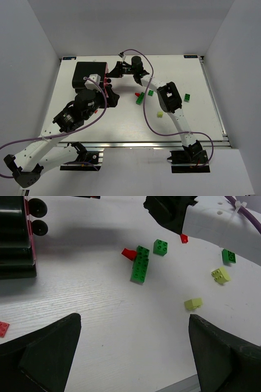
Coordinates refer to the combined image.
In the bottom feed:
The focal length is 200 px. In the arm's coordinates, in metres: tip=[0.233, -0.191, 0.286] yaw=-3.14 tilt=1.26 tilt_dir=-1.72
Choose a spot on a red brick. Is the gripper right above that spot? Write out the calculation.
Red brick: at (129, 253)
Spot straight below the gripper: (79, 345)
Gap right in the image ~ 0.089 m
Gap up in the image ~ 0.218 m
Image right, in the arm's axes = (cos(yaw), sin(yaw)) = (cos(-3.14), sin(-3.14)) = (-1.000, -0.002)
Image up, in the arm's axes = (-sin(yaw), cos(yaw)) = (0.002, -1.000)
Move = gap right * image right + gap up * image up = 0.089 * (-1.000, -0.002) + 0.218 * (0.002, -1.000) = (-0.089, -0.218) m
Target = tip + move = (0.233, -0.191) + (-0.089, -0.218) = (0.144, -0.409) m
Length of the move = sqrt((-0.089)**2 + (-0.218)**2) = 0.235 m
Lined up (within 0.02 m)? 0.235 >= 0.02, so no
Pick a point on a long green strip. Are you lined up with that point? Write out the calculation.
Long green strip: at (140, 263)
Spot straight below the gripper: (79, 345)
Gap right in the image ~ 0.116 m
Gap up in the image ~ 0.192 m
Image right, in the arm's axes = (cos(yaw), sin(yaw)) = (cos(-3.14), sin(-3.14)) = (-1.000, -0.002)
Image up, in the arm's axes = (-sin(yaw), cos(yaw)) = (0.002, -1.000)
Move = gap right * image right + gap up * image up = 0.116 * (-1.000, -0.002) + 0.192 * (0.002, -1.000) = (-0.116, -0.192) m
Target = tip + move = (0.233, -0.191) + (-0.116, -0.192) = (0.117, -0.383) m
Length of the move = sqrt((-0.116)**2 + (-0.192)**2) = 0.224 m
Lined up (within 0.02 m)? 0.224 >= 0.02, so no
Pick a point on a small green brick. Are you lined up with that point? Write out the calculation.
Small green brick: at (160, 247)
Spot straight below the gripper: (79, 345)
Gap right in the image ~ 0.169 m
Gap up in the image ~ 0.252 m
Image right, in the arm's axes = (cos(yaw), sin(yaw)) = (cos(-3.14), sin(-3.14)) = (-1.000, -0.002)
Image up, in the arm's axes = (-sin(yaw), cos(yaw)) = (0.002, -1.000)
Move = gap right * image right + gap up * image up = 0.169 * (-1.000, -0.002) + 0.252 * (0.002, -1.000) = (-0.168, -0.252) m
Target = tip + move = (0.233, -0.191) + (-0.168, -0.252) = (0.065, -0.443) m
Length of the move = sqrt((-0.168)**2 + (-0.252)**2) = 0.303 m
Lined up (within 0.02 m)? 0.303 >= 0.02, so no
